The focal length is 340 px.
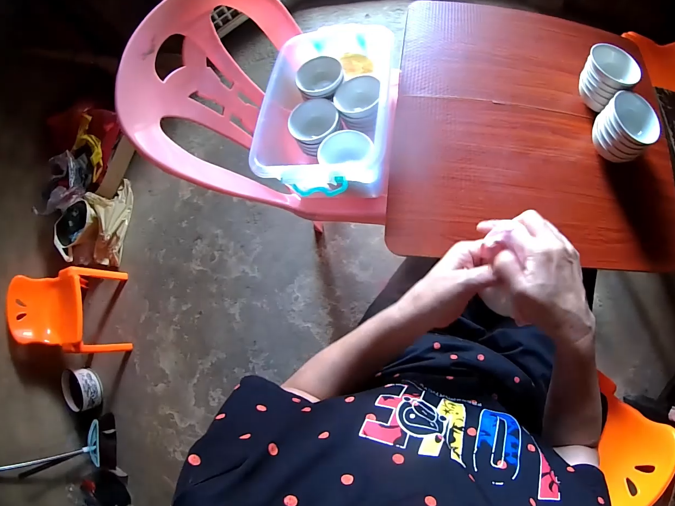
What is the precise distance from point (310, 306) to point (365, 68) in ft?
2.505

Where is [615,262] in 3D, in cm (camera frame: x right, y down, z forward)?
(46.1, 1.8, 41.8)

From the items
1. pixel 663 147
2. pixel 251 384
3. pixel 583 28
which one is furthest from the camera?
pixel 583 28

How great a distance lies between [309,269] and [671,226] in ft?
3.440

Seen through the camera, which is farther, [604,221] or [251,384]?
[604,221]

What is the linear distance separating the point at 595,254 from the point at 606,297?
0.716 metres

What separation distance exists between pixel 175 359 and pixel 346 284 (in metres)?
0.785

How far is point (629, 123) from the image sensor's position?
0.338 meters

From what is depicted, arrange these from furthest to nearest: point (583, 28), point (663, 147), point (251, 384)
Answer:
point (583, 28) → point (663, 147) → point (251, 384)

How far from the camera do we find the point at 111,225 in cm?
133.9

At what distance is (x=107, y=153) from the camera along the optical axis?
1.281m

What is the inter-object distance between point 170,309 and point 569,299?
1.370 meters

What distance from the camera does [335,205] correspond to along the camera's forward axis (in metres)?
0.689

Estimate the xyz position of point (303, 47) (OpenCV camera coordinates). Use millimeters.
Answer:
(-93, -433, 616)

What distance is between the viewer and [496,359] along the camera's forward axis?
0.414 metres

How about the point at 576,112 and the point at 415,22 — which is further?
the point at 415,22

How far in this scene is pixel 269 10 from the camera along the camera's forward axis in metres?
0.551

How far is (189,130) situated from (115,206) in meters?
0.505

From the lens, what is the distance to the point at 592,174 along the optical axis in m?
0.443

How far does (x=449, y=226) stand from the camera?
0.498m

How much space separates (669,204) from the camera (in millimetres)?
395

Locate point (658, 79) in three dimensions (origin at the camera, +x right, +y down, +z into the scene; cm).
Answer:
(108.1, -63.6, 63.5)

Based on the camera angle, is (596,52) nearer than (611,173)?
Yes
